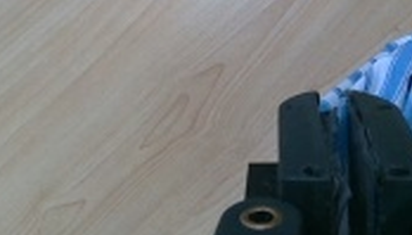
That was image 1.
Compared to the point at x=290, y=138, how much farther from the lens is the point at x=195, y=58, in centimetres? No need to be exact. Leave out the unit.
20
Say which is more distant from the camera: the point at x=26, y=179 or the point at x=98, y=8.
point at x=98, y=8
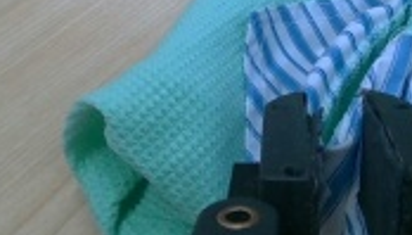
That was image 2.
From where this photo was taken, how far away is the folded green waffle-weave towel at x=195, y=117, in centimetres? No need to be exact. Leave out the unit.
14
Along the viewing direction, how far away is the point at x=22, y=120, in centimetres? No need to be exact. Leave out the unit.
19
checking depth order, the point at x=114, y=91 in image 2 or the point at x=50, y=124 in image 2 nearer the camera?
point at x=114, y=91 in image 2
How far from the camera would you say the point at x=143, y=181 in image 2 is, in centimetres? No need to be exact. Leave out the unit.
16
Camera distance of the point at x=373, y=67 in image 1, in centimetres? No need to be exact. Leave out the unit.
10
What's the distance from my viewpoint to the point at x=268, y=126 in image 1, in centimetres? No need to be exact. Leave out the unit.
26
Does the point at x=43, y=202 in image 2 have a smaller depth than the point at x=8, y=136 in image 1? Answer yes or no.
yes
